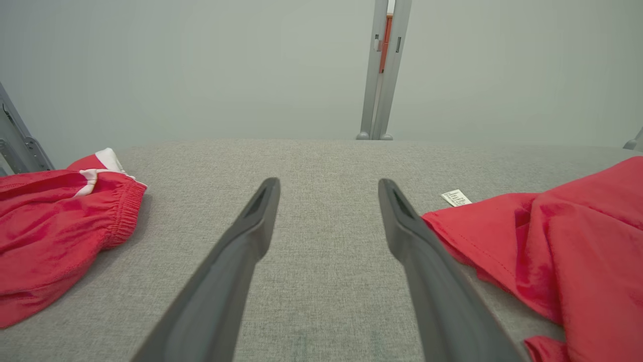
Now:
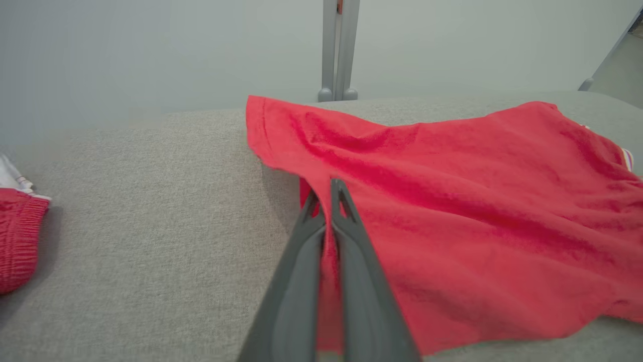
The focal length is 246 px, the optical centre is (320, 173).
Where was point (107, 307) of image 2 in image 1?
[184, 269]
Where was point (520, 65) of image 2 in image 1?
[556, 124]
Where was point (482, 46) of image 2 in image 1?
[515, 105]
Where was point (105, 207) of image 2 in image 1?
[186, 198]
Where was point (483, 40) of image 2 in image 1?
[515, 100]
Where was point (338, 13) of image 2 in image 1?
[380, 73]
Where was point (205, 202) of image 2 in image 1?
hidden
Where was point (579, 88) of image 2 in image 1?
[624, 147]
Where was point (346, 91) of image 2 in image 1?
[383, 136]
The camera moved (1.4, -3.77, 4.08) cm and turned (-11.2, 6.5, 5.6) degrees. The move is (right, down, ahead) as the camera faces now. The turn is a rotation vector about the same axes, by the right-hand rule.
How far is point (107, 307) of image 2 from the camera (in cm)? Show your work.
In image 1: (184, 269)
Lens distortion: too large to triangulate
Depth ≈ 15.6 cm
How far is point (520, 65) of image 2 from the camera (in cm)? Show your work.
In image 1: (556, 124)
Lens distortion: too large to triangulate
Depth ≈ 72.1 cm
